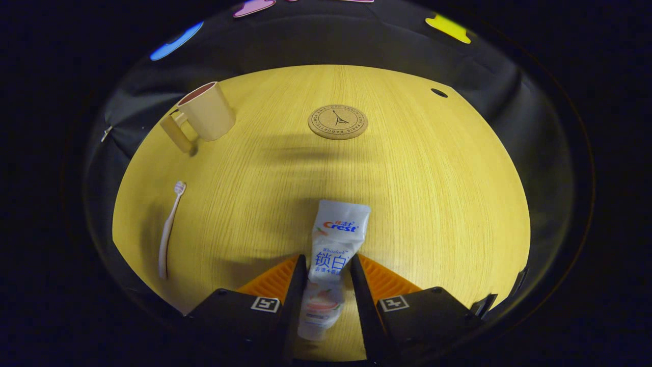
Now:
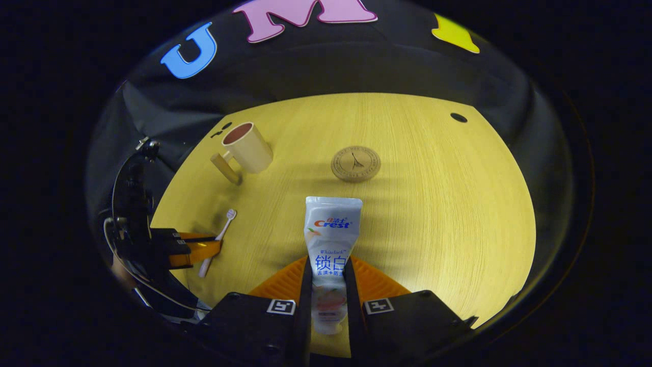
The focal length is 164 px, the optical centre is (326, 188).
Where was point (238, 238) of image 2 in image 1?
[193, 217]
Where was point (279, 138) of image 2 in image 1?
[245, 103]
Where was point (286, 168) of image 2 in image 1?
[252, 130]
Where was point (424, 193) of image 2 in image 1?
[421, 154]
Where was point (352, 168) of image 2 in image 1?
[335, 125]
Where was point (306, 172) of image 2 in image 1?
[277, 131]
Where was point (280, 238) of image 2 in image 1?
[246, 214]
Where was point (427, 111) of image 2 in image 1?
[408, 84]
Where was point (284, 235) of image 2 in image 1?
[251, 210]
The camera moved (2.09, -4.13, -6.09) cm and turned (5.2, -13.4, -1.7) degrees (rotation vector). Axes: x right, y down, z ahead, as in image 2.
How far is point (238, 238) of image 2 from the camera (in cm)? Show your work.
Match in image 1: (193, 217)
Lens distortion: too large to triangulate
Depth ~ 24.8 cm
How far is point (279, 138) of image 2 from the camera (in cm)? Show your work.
Match in image 1: (245, 103)
Lens distortion: too large to triangulate
Depth ~ 39.0 cm
